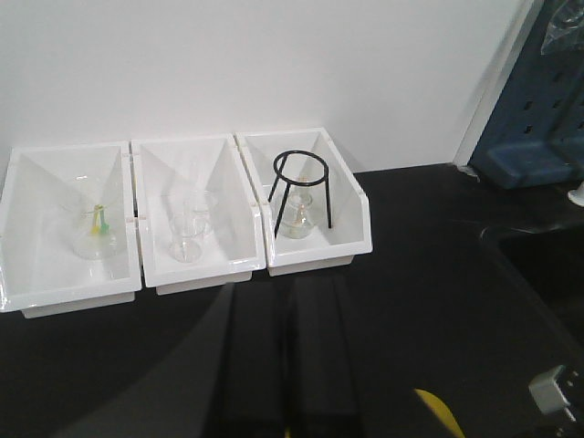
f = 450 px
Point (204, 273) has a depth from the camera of 56.8 centimeters.
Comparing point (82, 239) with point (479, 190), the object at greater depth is point (479, 190).
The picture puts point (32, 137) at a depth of 61.8 centimeters.
